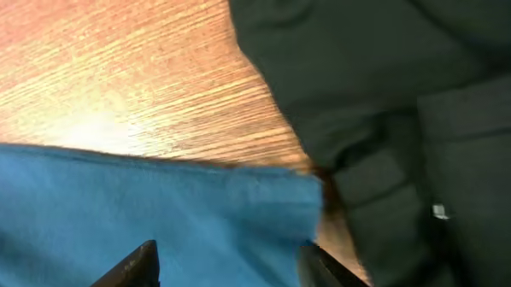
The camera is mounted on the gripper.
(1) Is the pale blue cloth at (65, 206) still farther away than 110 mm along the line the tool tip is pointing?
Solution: no
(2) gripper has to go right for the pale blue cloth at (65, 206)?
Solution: no
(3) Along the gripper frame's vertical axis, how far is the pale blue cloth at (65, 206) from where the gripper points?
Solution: down 23 mm
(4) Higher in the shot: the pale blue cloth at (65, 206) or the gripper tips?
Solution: the pale blue cloth at (65, 206)
